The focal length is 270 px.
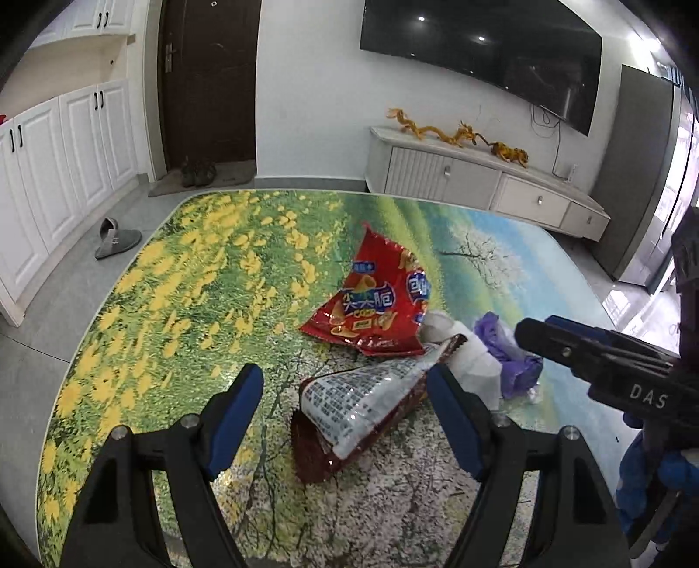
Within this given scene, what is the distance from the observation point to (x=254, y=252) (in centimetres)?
24.2

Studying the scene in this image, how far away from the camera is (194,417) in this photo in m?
0.07

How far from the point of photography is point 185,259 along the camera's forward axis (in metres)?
0.23

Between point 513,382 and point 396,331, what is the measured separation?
0.09 metres

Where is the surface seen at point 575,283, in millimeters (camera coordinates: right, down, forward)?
(311, -15, 265)

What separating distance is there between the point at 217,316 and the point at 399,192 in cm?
112.7

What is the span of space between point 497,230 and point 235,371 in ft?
1.18

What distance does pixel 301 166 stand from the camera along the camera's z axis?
1.33m

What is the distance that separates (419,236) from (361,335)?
16.9 cm

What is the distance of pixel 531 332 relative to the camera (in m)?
0.13

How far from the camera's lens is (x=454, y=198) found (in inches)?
45.94

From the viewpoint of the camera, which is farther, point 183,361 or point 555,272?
point 555,272

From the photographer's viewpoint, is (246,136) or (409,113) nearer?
(409,113)

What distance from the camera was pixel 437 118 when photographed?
1.12m

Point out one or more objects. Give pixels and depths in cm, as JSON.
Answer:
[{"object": "crinkled brown foil bag", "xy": [358, 415], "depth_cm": 10.7}, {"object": "shiny red chip bag", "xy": [371, 306], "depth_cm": 16.9}, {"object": "glossy printed table", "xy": [184, 280], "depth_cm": 20.7}]

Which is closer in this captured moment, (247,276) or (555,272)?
(247,276)

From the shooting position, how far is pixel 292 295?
0.21 meters

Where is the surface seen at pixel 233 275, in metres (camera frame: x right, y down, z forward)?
(-0.096, -0.016, 0.216)
